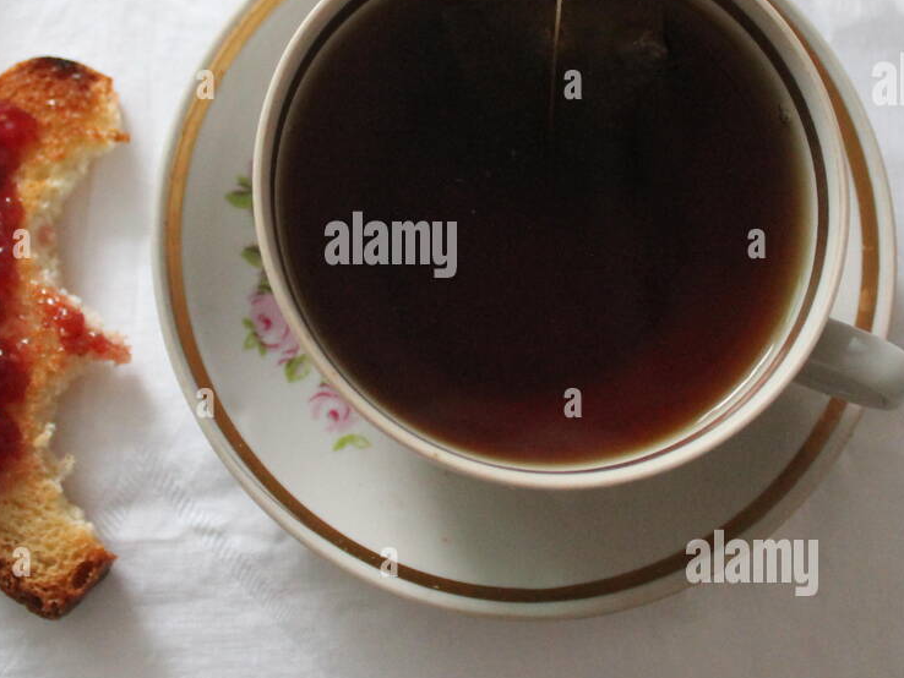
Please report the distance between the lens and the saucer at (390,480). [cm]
34.5 cm
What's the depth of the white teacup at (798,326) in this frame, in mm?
307 mm
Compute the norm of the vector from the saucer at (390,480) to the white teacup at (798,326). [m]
0.088 m
